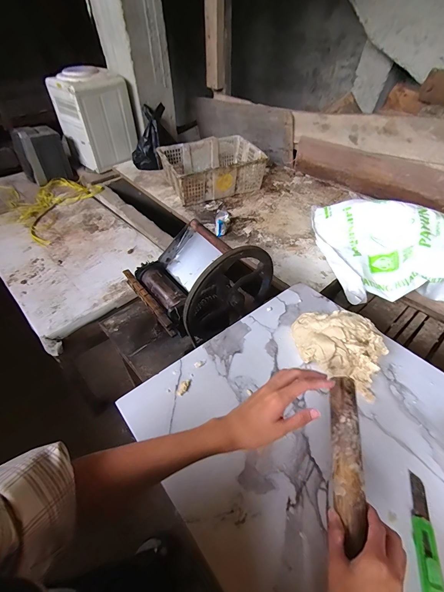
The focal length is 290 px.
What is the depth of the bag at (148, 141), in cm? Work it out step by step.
Opposite edges: (146, 104), (141, 170)
Real span ≈ 36.9 cm
Span in pixels = √((146 - 141)² + (170 - 104)²) = 66 px
Depth = focal length × real span / span in pixels = 290 × 36.9 / 66 = 162.1 cm
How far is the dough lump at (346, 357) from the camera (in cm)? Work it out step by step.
Opposite edges: (295, 320), (379, 370)
Real span ≈ 18.4 cm
Span in pixels = √((379 - 295)² + (370 - 320)²) = 98 px
Depth = focal length × real span / span in pixels = 290 × 18.4 / 98 = 54.4 cm
